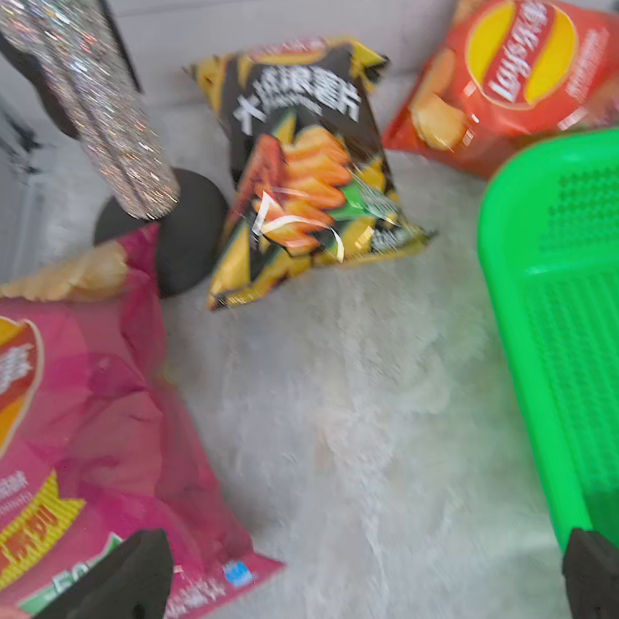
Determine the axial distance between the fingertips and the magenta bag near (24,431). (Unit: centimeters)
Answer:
10 centimeters
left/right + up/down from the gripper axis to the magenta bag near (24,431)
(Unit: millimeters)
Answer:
Left 171 millimeters, then down 62 millimeters
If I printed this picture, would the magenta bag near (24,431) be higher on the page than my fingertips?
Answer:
Yes
